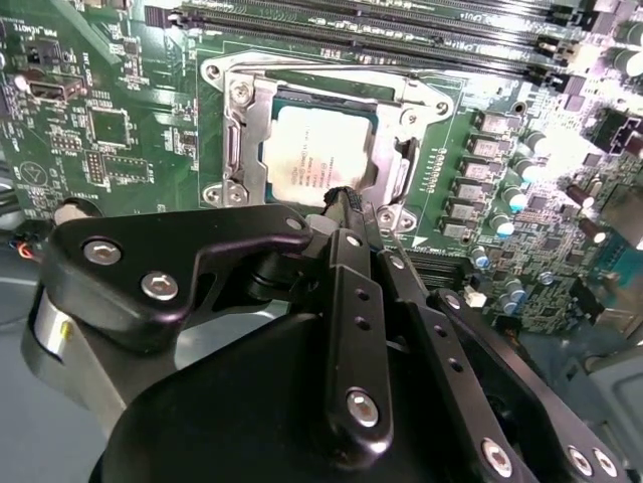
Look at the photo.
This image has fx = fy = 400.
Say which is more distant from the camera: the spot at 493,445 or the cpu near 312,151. The farther one is the cpu near 312,151.
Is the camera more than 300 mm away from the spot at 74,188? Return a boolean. False
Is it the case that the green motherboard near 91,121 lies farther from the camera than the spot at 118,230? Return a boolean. True
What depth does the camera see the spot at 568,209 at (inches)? Looks like 7.5 in.
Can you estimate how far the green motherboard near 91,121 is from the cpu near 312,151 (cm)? Around 9.8 cm.
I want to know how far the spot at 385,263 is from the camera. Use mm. 122 mm or so.
